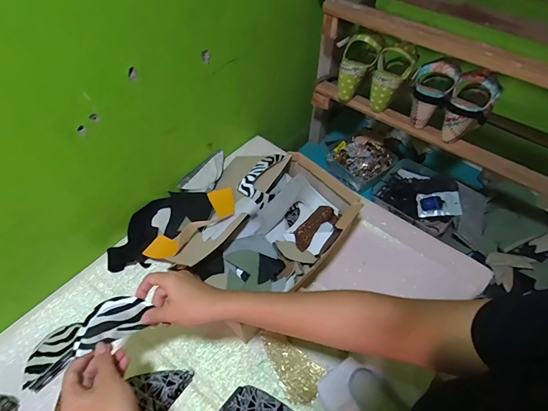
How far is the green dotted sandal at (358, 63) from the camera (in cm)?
76.0
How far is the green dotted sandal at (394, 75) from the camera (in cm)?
73.3
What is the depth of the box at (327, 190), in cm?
62.8
